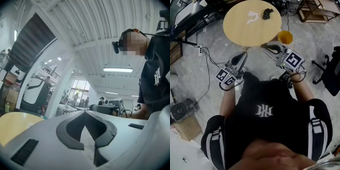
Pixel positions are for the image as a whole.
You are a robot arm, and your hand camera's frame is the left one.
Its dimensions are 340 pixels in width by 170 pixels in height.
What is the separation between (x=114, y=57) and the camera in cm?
162.8

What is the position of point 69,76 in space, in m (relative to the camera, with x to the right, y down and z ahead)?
(-0.520, -0.304, 1.680)

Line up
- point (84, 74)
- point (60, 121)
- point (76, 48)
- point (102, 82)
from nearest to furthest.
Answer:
point (60, 121) < point (76, 48) < point (84, 74) < point (102, 82)

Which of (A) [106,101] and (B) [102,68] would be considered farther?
(B) [102,68]

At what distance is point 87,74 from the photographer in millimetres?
3106

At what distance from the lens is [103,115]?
0.08 metres

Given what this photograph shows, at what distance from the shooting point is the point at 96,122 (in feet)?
0.23

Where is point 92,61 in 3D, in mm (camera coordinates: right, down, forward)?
(337, -1061, 2144)

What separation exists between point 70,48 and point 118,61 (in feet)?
6.15

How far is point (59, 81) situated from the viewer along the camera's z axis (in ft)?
4.84

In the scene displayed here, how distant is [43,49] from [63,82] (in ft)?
5.42

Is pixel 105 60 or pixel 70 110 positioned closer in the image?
pixel 70 110

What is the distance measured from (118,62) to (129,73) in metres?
0.93

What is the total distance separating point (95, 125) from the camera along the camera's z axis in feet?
0.23

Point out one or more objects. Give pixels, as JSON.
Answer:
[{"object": "tabletop", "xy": [12, 125]}]

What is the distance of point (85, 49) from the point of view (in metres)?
1.67

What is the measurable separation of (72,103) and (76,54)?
9.390ft

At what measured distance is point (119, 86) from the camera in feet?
11.02
